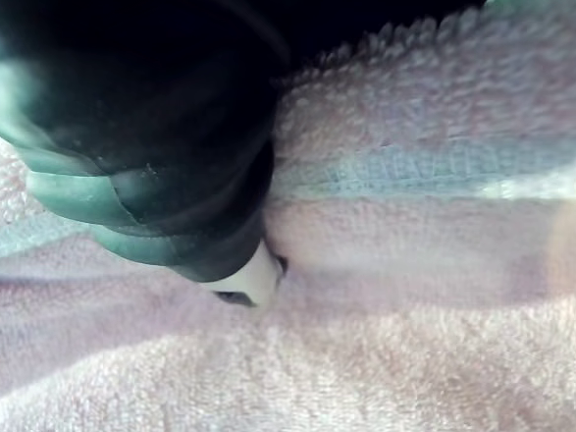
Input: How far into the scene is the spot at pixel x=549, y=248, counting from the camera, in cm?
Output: 8.8
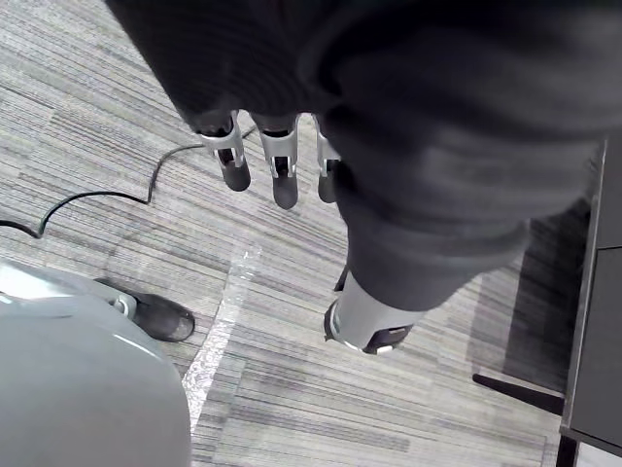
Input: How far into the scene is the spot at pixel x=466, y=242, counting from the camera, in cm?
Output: 6.8
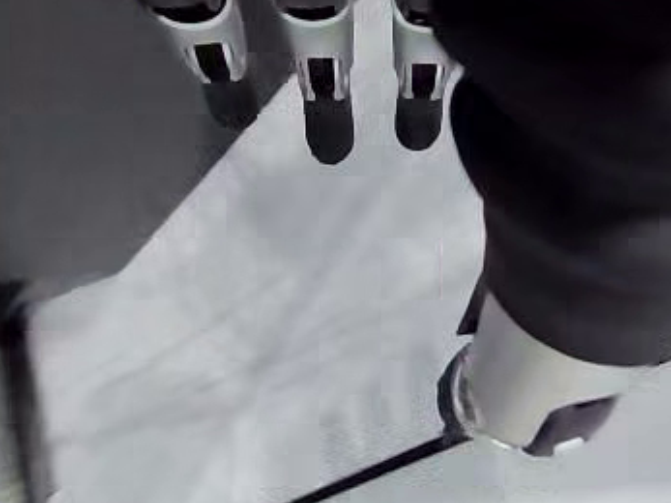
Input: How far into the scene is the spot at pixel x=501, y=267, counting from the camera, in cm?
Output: 9.0
